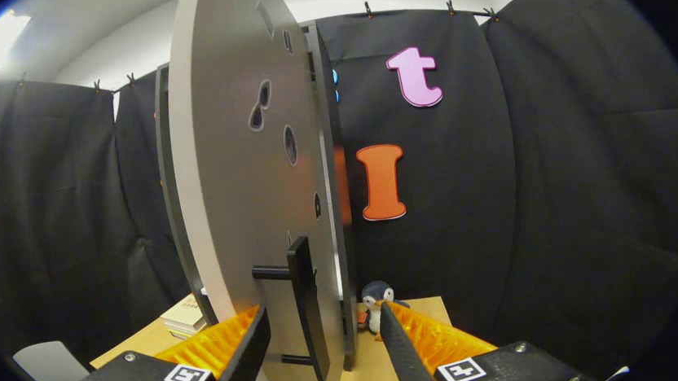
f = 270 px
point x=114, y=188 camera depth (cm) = 94
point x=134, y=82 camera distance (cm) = 92
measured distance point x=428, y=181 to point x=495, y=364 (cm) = 85
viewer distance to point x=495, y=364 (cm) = 6
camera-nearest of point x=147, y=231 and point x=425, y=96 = point x=425, y=96
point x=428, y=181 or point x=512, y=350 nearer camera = point x=512, y=350
